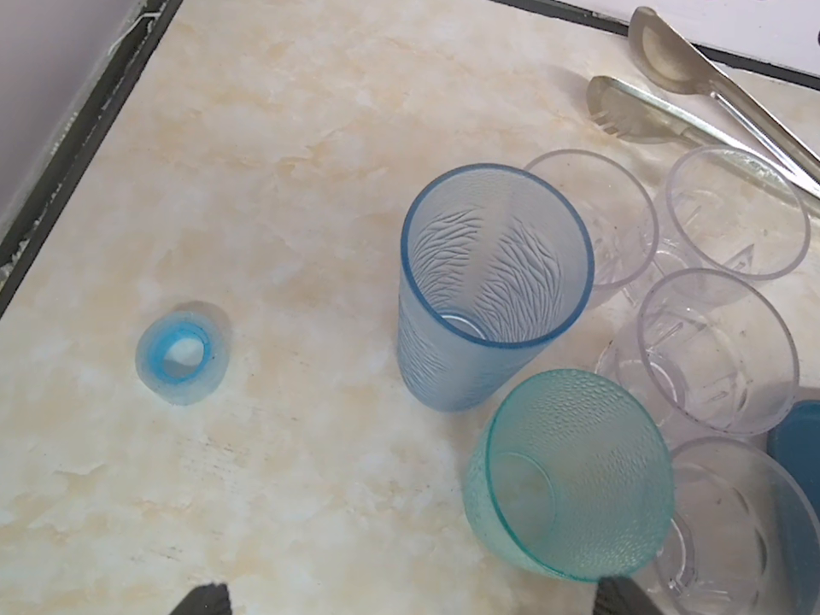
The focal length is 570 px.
On a centred gripper, which side is a bumper pad against the frosted tumbler at pixel column 596, row 536 least needed, right or left? -> left
If you stood in front of the camera looking at it, would the frosted tumbler at pixel column 596, row 536 be on your right? -> no
